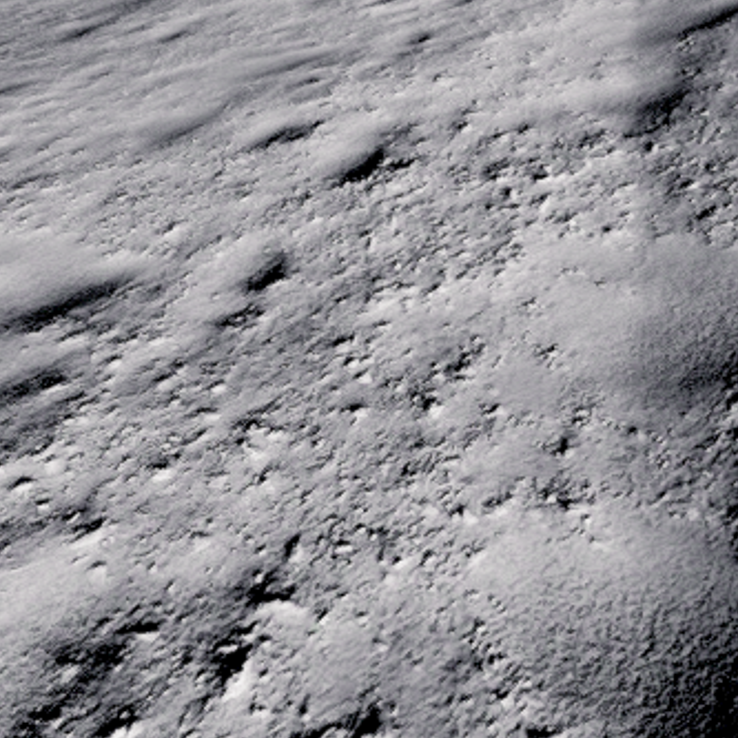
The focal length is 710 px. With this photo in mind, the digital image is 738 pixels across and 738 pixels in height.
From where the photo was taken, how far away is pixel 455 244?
4.17 m

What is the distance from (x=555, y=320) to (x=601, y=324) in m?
0.23

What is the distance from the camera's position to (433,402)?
10.8ft

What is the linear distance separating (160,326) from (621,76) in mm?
4110

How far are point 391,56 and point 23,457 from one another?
204 inches

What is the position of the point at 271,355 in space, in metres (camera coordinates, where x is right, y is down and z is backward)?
(-0.51, -0.09, -3.76)

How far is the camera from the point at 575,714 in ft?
7.36

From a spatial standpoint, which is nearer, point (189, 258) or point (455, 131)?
point (189, 258)

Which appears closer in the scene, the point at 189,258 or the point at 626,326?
the point at 626,326

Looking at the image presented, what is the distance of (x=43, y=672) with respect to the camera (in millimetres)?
2662

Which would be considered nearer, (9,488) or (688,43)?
(9,488)

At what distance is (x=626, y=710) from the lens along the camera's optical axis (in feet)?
7.30

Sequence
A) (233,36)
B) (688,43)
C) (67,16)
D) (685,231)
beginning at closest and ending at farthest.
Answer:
(685,231)
(688,43)
(233,36)
(67,16)

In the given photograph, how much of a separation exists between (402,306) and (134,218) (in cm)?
246

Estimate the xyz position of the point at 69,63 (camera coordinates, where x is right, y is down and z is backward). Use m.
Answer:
(-4.05, -4.15, -9.18)

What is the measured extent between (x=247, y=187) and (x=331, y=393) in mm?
2401

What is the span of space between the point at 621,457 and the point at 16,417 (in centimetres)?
293

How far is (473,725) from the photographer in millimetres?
2274

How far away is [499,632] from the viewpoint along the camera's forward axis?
8.08ft

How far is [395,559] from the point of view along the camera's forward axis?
2730 mm

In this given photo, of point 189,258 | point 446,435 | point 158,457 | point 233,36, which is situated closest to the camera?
point 446,435

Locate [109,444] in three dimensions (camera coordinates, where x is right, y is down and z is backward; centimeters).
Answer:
(-121, 33, -347)

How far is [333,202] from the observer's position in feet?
15.8
